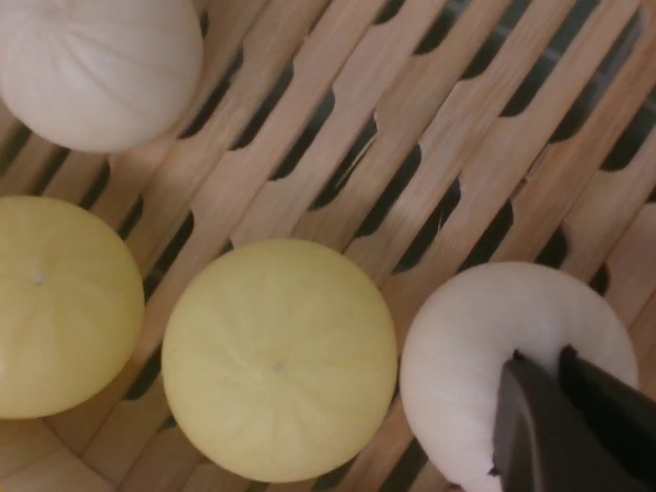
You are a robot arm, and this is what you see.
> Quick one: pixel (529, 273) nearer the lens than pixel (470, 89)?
yep
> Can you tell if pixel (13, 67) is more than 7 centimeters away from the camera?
yep
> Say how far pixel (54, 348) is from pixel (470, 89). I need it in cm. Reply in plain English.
Pixel (470, 89) lies at a distance from pixel (54, 348) of about 12.4 centimeters.
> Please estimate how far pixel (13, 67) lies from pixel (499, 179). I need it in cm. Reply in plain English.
Taking depth into account, pixel (13, 67) and pixel (499, 179) are 12.4 centimeters apart.
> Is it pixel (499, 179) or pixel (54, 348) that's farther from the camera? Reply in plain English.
Between pixel (499, 179) and pixel (54, 348), the more distant from the lens is pixel (499, 179).
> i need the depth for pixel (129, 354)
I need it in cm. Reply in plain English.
The z-distance from the camera to pixel (129, 354) is 15.2 centimeters.
